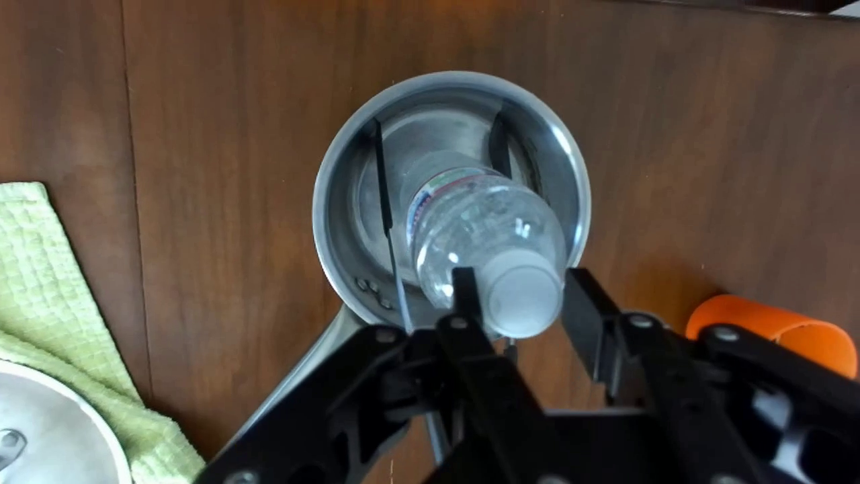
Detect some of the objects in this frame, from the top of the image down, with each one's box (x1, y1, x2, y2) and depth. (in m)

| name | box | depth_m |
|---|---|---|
| metal saucepan | [312, 71, 591, 327] | 0.316 |
| green cloth | [0, 183, 204, 484] | 0.338 |
| orange cup | [686, 294, 857, 379] | 0.322 |
| metal pot lid | [0, 360, 132, 484] | 0.343 |

